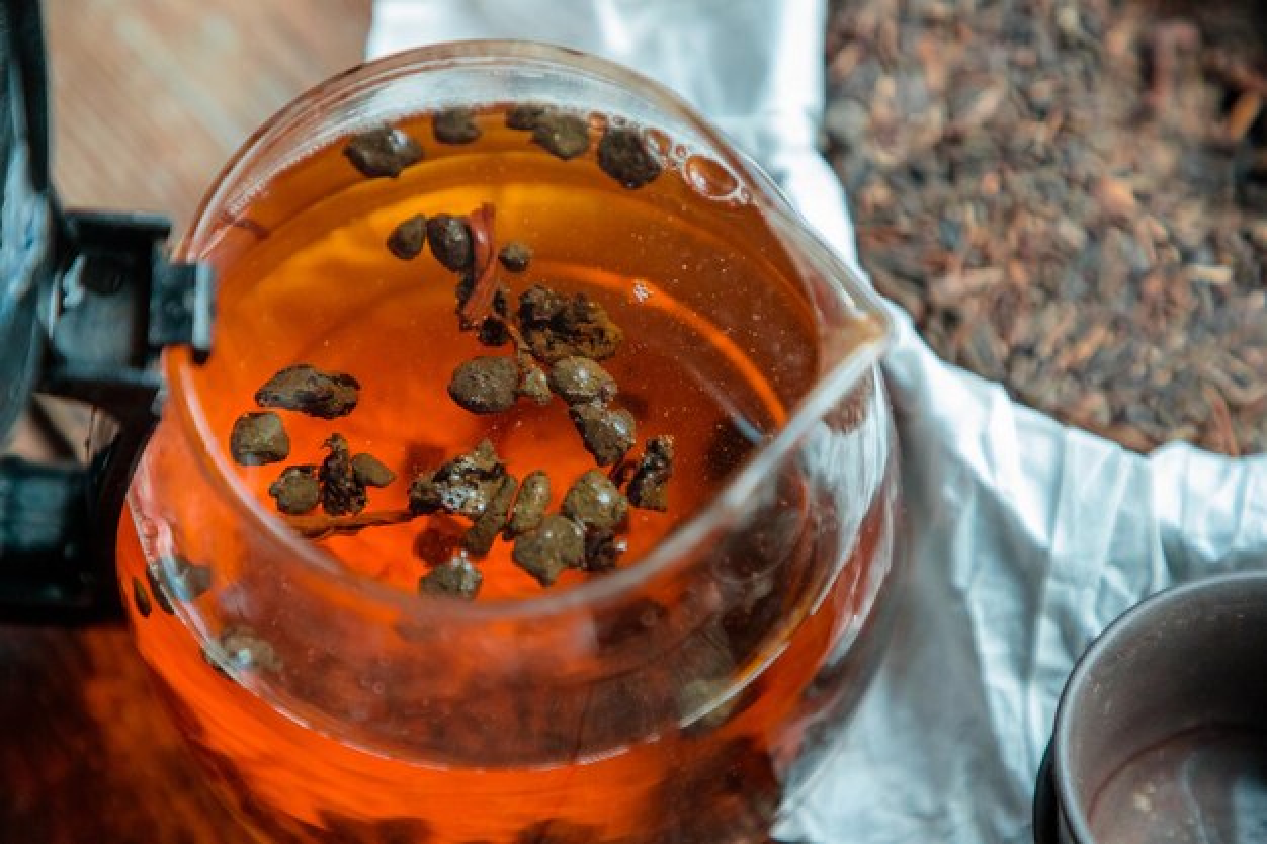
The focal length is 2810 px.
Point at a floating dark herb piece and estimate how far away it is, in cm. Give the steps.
Location: (480, 272)
Edge pixels: (472, 326), (486, 203)
Apparent size = sqrt((486 - 472)^2 + (326 - 203)^2) = 124 px
Actual size ≈ 1.5 cm
Distance = focal length * actual size / apparent size = 2810 * 1.5 / 124 = 34.0 cm
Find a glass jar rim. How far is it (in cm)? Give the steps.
Location: (703, 515)
Edge pixels: (181, 254), (861, 381)
Apparent size = sqrt((861 - 181)^2 + (381 - 254)^2) = 692 px
Actual size ≈ 7.6 cm
Distance = focal length * actual size / apparent size = 2810 * 7.6 / 692 = 30.9 cm
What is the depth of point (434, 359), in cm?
33.3
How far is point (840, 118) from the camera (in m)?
0.432
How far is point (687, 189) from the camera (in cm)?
34.3
